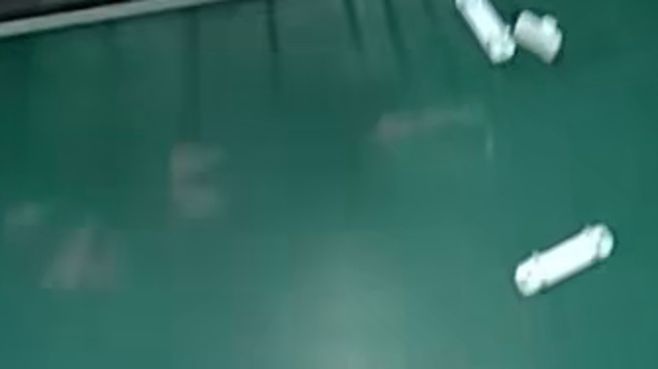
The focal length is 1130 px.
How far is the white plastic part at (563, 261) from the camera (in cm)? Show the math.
Edges: (514, 285), (614, 235)
Actual span: about 4.0 cm
Span in the image = sqrt((614 - 514)^2 + (285 - 235)^2) = 112 px
Depth = focal length * actual span / span in the image = 1130 * 4.0 / 112 = 40.4 cm
